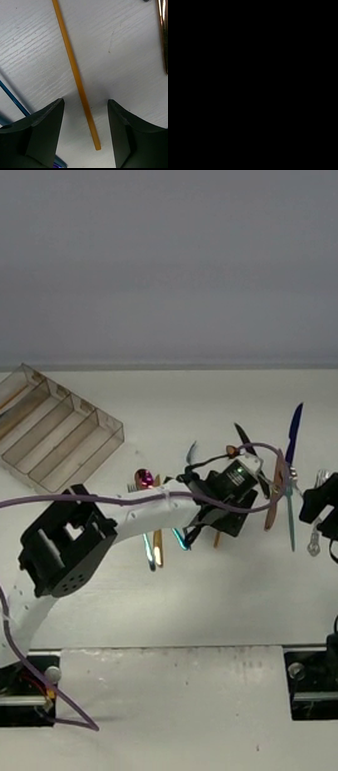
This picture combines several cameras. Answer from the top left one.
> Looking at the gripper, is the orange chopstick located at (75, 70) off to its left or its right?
Left
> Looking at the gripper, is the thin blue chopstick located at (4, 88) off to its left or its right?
Left
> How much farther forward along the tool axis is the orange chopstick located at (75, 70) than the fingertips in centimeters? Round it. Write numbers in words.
Two centimetres
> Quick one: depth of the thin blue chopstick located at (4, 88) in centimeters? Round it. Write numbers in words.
Fourteen centimetres
